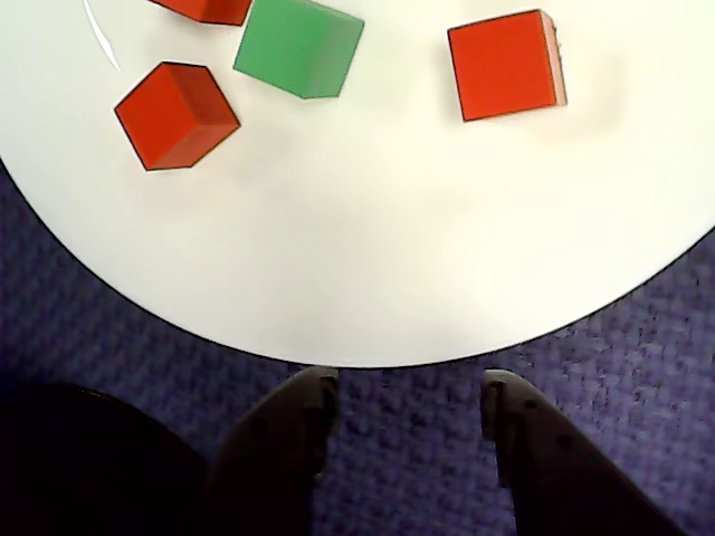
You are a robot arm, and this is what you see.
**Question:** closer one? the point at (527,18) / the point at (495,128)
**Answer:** point at (527,18)

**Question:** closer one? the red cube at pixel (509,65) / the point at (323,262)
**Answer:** red cube at pixel (509,65)

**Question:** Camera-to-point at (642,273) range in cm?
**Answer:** 13.1

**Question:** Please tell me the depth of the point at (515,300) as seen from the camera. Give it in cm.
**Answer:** 14.6

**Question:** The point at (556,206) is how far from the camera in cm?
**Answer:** 14.5

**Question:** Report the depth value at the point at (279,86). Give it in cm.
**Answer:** 14.4

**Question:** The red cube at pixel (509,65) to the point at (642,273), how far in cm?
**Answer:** 5.7

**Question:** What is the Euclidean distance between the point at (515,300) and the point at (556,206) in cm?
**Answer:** 2.5

